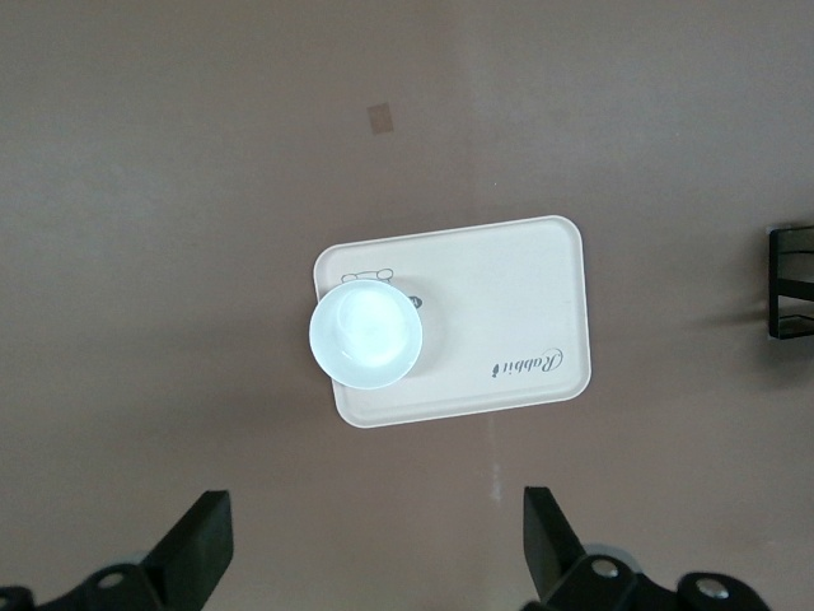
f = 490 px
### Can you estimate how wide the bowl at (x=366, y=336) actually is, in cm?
12.3 cm

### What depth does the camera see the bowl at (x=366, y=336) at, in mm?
565 mm

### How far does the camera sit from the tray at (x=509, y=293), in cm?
57.5 cm

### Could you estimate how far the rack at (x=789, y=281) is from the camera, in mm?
556 mm

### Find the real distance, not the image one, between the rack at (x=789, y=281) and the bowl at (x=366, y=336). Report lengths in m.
0.485 m

